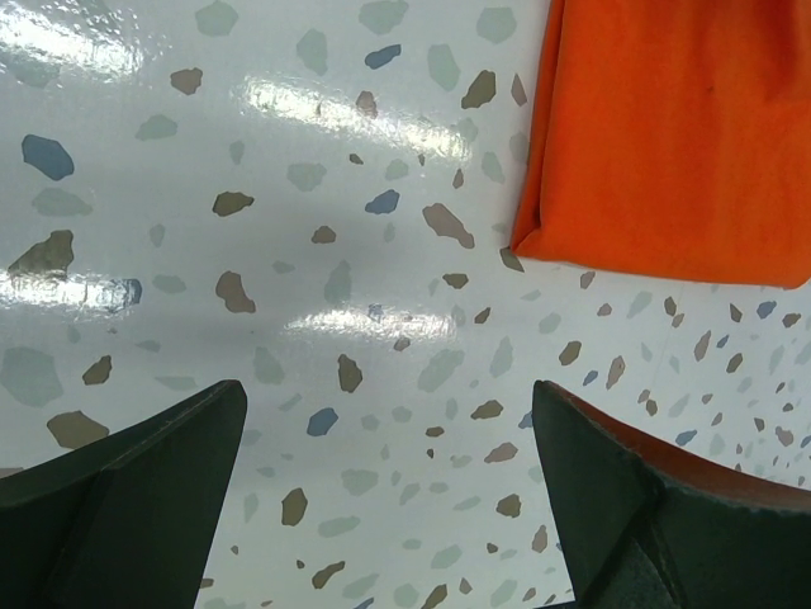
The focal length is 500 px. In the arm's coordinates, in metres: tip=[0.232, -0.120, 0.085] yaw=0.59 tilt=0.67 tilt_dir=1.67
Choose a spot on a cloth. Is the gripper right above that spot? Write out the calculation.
Cloth: at (672, 145)
Spot straight below the gripper: (330, 321)
Gap right in the image ≈ 0.170 m
Gap up in the image ≈ 0.078 m
Image right, in the arm's axes = (cos(yaw), sin(yaw)) = (cos(0.59), sin(0.59)) = (0.831, 0.556)
Image up, in the arm's axes = (-sin(yaw), cos(yaw)) = (-0.556, 0.831)
Move = gap right × image right + gap up × image up = 0.170 × (0.831, 0.556) + 0.078 × (-0.556, 0.831) = (0.098, 0.159) m
Goal = tip + move = (0.232, -0.120) + (0.098, 0.159) = (0.330, 0.039) m
Length of the move = √(0.098² + 0.159²) = 0.187 m
Lined up (within 0.02 m)? 0.187 ≥ 0.02, so no
